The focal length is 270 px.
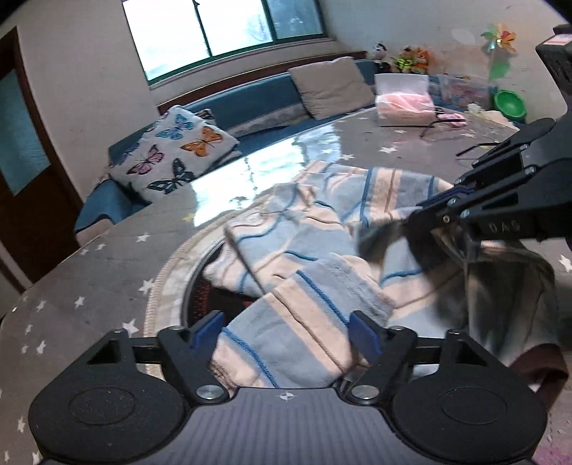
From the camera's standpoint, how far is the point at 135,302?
0.26m

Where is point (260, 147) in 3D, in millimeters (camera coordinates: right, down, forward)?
(-166, -614, 1478)

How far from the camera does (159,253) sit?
1.024 feet

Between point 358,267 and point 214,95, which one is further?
point 214,95

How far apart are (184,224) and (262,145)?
1.29 m

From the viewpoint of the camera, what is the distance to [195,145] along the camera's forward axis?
1288mm

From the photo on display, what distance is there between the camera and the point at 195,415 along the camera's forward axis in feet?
0.17

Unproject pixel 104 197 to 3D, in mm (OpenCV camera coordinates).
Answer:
(-879, -260, 1033)

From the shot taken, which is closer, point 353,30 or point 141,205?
point 141,205

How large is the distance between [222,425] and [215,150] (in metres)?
1.46

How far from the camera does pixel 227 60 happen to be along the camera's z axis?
6.240 ft

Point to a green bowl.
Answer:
(509, 103)

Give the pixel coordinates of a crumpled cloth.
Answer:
(286, 243)

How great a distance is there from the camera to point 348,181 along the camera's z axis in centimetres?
31.0

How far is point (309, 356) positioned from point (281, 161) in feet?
1.17

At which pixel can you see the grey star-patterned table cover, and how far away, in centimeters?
(89, 285), 30.3 centimeters

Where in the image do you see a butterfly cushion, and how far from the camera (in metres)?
[171, 150], 1.245 metres

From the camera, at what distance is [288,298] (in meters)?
0.16

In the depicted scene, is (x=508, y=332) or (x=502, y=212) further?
(x=508, y=332)

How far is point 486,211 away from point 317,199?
0.20m

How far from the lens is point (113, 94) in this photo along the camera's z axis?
124.5 centimetres
